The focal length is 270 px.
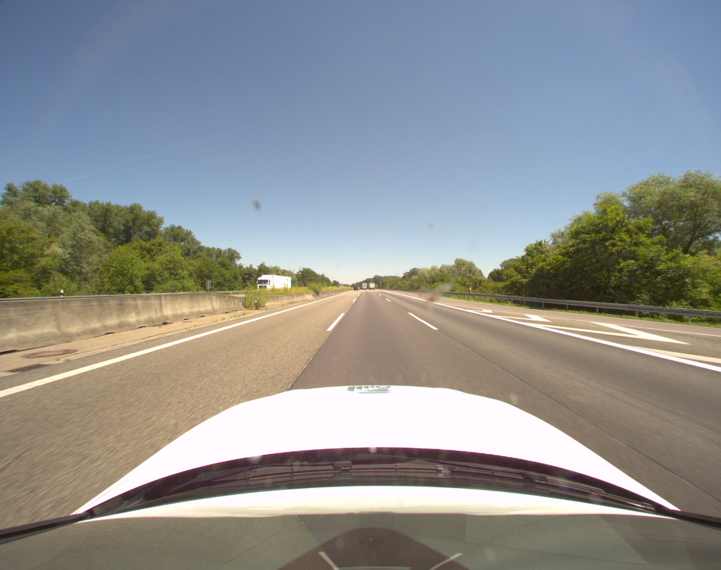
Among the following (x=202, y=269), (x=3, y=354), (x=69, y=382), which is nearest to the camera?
(x=69, y=382)

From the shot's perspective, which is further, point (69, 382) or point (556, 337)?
point (556, 337)

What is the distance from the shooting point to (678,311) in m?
13.3

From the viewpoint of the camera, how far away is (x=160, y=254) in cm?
4396

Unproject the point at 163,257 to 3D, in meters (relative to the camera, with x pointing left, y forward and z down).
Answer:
(30.37, 40.63, -3.83)

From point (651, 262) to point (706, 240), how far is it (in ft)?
27.6

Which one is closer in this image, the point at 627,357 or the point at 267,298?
the point at 627,357

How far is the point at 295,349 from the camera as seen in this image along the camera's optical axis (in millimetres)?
6507

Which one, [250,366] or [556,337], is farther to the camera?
[556,337]

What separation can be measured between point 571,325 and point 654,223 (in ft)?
60.4

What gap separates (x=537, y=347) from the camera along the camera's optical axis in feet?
21.2

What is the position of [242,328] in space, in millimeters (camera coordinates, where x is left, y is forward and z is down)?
(4599, 10062, 1651)

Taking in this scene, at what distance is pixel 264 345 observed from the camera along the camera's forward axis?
701 cm

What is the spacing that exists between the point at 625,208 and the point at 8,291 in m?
54.0

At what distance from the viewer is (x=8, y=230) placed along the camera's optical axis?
24.8 metres

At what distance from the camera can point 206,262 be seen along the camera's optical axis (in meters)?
52.0

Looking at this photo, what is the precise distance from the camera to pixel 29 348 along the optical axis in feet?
21.2

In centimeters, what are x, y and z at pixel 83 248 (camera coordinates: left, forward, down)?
(3768, 3606, -460)

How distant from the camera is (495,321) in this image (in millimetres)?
11250

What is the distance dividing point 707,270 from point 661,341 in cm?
1490

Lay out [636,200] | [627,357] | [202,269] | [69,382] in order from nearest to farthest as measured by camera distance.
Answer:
[69,382]
[627,357]
[636,200]
[202,269]

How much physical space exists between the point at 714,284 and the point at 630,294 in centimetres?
353

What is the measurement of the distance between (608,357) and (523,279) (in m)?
21.5
